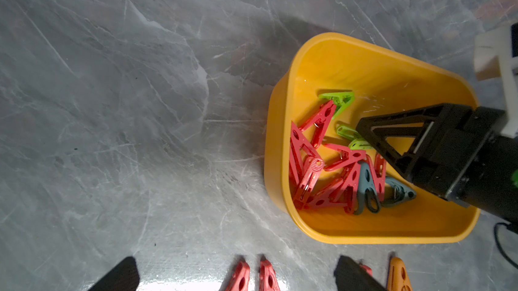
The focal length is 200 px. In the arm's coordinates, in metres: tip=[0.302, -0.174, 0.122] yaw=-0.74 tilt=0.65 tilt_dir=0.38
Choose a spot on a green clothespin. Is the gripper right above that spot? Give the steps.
Green clothespin: at (359, 144)
Going straight down, the gripper lands at: (206, 218)
Gap right in the image ~ 0.177 m
Gap up in the image ~ 0.073 m
Image right, in the arm's axes = (cos(yaw), sin(yaw)) = (cos(-0.74), sin(-0.74)) = (0.738, -0.674)
Image up, in the arm's axes = (-sin(yaw), cos(yaw)) = (0.674, 0.738)
Move = gap right * image right + gap up * image up = 0.177 * (0.738, -0.674) + 0.073 * (0.674, 0.738) = (0.180, -0.065) m
Goal = tip + move = (0.302, -0.174) + (0.180, -0.065) = (0.482, -0.239) m
Length of the move = sqrt(0.180**2 + (-0.065)**2) = 0.191 m
Lined up (within 0.02 m)? 0.191 >= 0.02, so no
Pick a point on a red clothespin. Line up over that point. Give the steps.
Red clothespin: at (269, 289)
Going straight down, the gripper lands at: (206, 218)
Gap right in the image ~ 0.062 m
Gap up in the image ~ -0.067 m
Image right, in the arm's axes = (cos(yaw), sin(yaw)) = (cos(-0.74), sin(-0.74)) = (0.738, -0.674)
Image up, in the arm's axes = (-sin(yaw), cos(yaw)) = (0.674, 0.738)
Move = gap right * image right + gap up * image up = 0.062 * (0.738, -0.674) + (-0.067) * (0.674, 0.738) = (0.001, -0.091) m
Goal = tip + move = (0.302, -0.174) + (0.001, -0.091) = (0.303, -0.265) m
Length of the move = sqrt(0.001**2 + (-0.091)**2) = 0.091 m
Lined up already (within 0.02 m)? 0.091 >= 0.02, so no
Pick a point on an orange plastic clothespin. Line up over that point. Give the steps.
Orange plastic clothespin: at (400, 288)
Going straight down, the gripper lands at: (206, 218)
Gap right in the image ~ 0.237 m
Gap up in the image ~ -0.091 m
Image right, in the arm's axes = (cos(yaw), sin(yaw)) = (cos(-0.74), sin(-0.74)) = (0.738, -0.674)
Image up, in the arm's axes = (-sin(yaw), cos(yaw)) = (0.674, 0.738)
Move = gap right * image right + gap up * image up = 0.237 * (0.738, -0.674) + (-0.091) * (0.674, 0.738) = (0.114, -0.227) m
Goal = tip + move = (0.302, -0.174) + (0.114, -0.227) = (0.416, -0.401) m
Length of the move = sqrt(0.114**2 + (-0.227)**2) = 0.254 m
Lined up already (within 0.02 m)? 0.254 >= 0.02, so no
